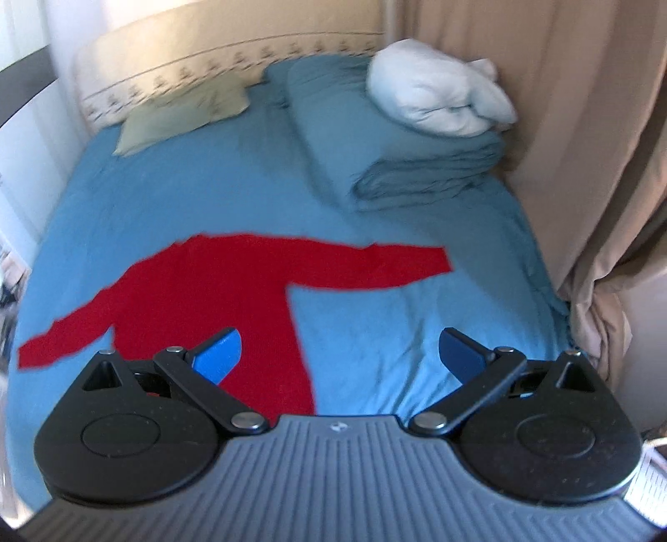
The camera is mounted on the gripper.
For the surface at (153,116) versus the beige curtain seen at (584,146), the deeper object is the surface at (153,116).
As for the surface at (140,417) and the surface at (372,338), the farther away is the surface at (372,338).
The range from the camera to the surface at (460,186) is 85.4cm.
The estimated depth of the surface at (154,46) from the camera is 107.4cm.
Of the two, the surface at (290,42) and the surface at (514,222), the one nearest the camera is the surface at (514,222).
